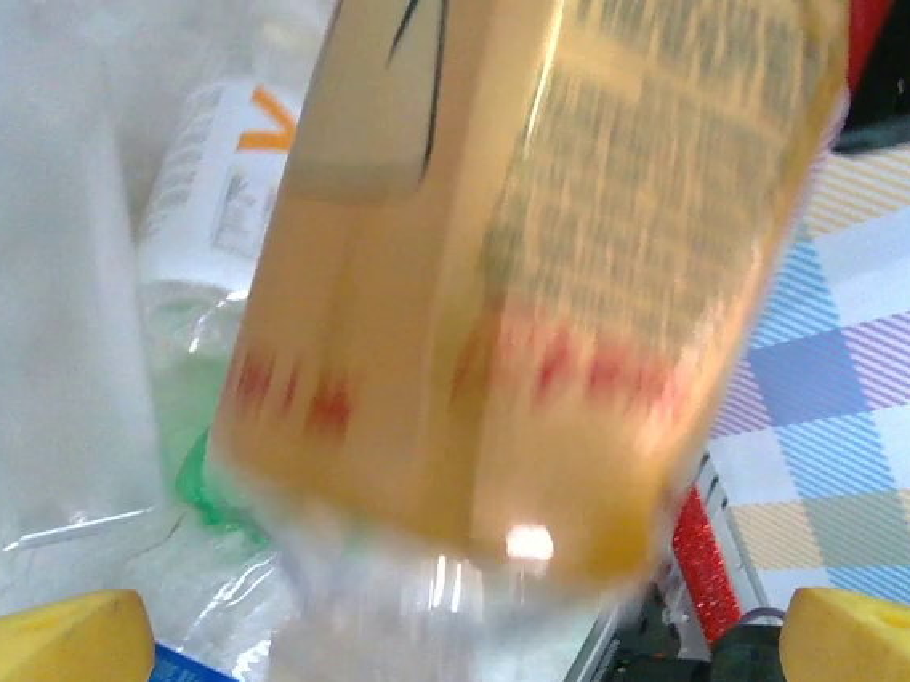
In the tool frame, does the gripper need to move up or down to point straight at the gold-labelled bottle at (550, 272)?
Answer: up
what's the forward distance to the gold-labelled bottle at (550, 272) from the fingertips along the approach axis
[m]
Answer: approx. 0.007 m
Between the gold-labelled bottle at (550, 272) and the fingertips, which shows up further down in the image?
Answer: the fingertips
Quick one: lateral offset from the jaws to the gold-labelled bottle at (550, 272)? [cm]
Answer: 1.0 cm right
